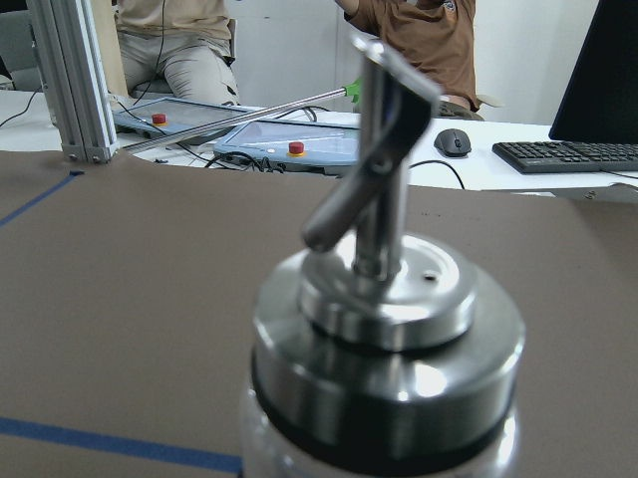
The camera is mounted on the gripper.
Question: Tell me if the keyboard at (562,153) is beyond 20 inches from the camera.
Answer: yes

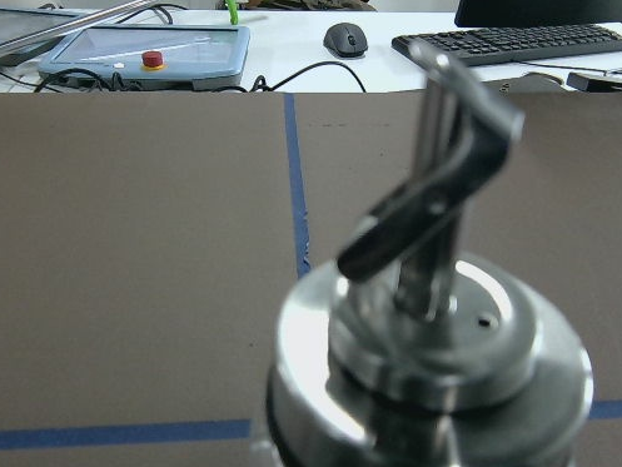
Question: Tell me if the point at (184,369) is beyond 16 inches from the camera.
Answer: no

